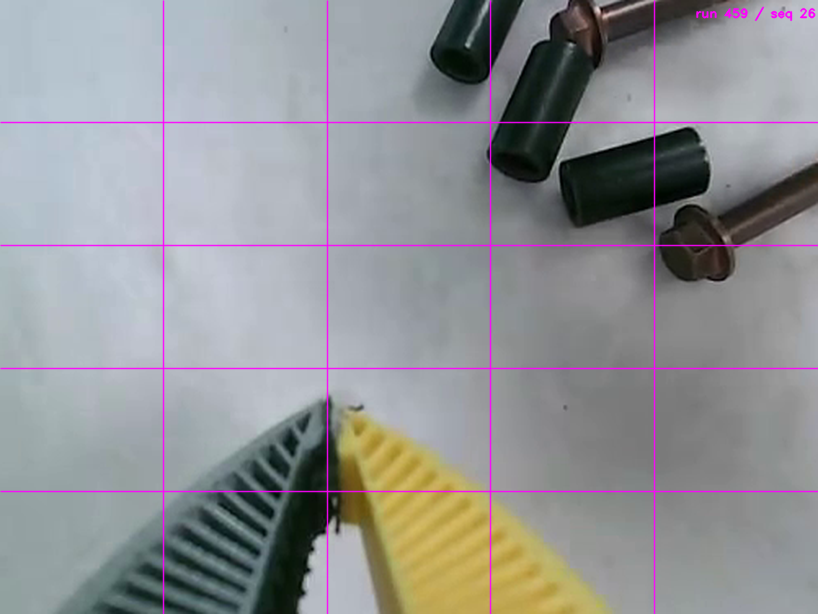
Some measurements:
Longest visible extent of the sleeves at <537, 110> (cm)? It's about 3.5 cm long.
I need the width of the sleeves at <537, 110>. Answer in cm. 1.6 cm, roughly.
